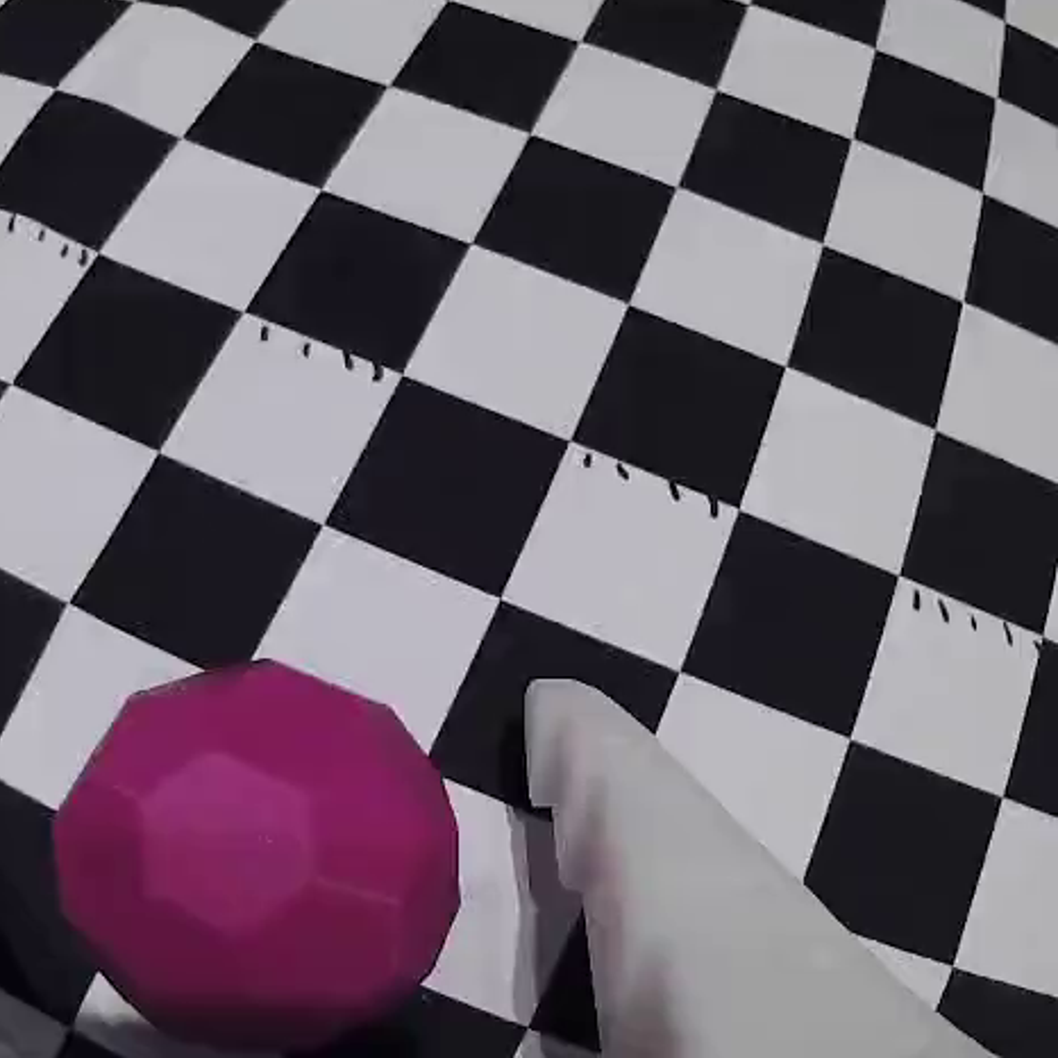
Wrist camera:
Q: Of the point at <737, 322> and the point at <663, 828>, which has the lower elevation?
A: The point at <737, 322> is lower.
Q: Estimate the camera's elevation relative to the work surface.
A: It's 0.121 m up.
